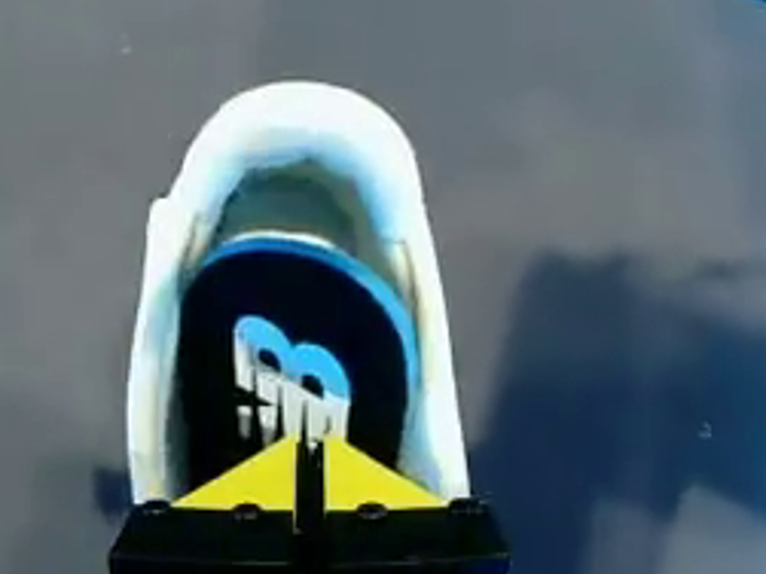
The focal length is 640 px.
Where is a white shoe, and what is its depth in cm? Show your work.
Pixel: (340, 361)
Edges: (143, 293), (442, 290)
Span in pixels = √((442 - 143)² + (293 - 290)²) = 299 px
Real span ≈ 6.7 cm
Distance = focal length × real span / span in pixels = 640 × 6.7 / 299 = 14.3 cm
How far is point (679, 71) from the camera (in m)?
0.278
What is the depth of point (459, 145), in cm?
25.1
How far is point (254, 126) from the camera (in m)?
0.127
